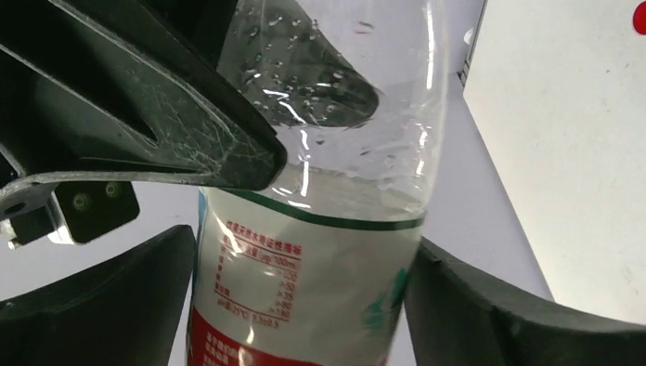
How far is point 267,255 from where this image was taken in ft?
0.301

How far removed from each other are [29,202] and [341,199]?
0.113m

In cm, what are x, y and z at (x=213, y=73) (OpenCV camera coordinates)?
(-2.4, -2.4, 8.7)

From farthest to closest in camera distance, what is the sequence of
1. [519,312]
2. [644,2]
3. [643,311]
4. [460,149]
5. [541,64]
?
[460,149]
[541,64]
[643,311]
[644,2]
[519,312]

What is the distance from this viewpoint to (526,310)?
76 mm

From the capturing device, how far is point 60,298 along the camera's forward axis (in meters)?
0.079

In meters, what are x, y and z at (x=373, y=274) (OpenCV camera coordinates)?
(0.012, 0.022, 0.095)

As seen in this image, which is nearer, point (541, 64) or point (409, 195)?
point (409, 195)

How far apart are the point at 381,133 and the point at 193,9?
3.84 inches

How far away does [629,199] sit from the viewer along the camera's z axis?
1.578 ft

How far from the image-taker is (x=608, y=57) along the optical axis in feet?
1.562

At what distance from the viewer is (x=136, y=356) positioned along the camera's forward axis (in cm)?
10.1

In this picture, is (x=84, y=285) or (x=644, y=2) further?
(x=644, y=2)

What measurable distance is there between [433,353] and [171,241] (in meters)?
0.085

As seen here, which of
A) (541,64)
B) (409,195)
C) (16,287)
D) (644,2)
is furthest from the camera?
(16,287)

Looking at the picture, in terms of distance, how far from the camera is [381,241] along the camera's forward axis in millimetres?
93

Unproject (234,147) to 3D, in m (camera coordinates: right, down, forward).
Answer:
(-0.019, -0.008, 0.085)

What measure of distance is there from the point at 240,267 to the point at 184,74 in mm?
45

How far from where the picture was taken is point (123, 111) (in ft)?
0.312

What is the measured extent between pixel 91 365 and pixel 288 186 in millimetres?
55

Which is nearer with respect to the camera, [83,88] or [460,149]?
[83,88]

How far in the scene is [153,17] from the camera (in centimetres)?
8.8

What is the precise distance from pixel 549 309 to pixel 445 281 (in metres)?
0.025
